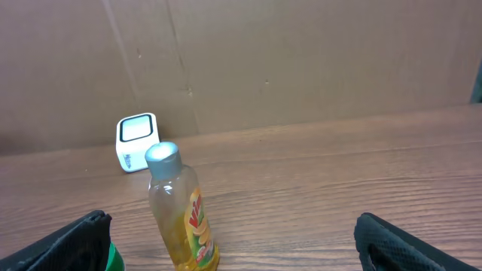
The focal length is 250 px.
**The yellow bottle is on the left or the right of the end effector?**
left

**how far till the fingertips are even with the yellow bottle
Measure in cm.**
11.0

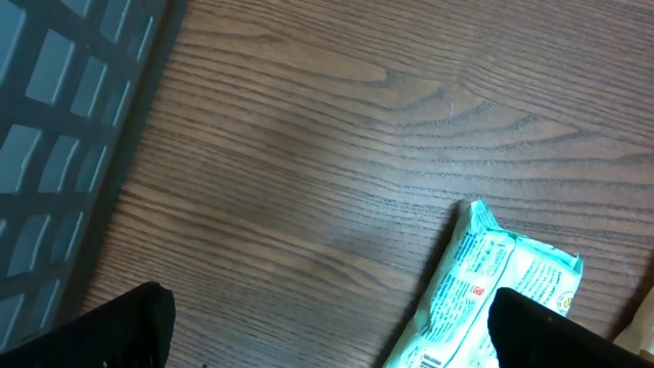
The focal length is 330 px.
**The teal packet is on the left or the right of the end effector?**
right

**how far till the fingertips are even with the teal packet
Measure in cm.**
7.4

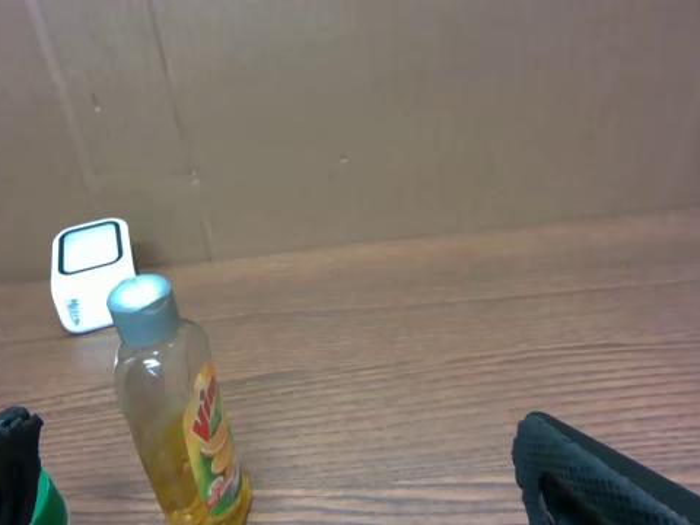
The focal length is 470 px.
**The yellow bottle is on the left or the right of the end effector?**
left

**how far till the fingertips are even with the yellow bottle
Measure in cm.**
11.3

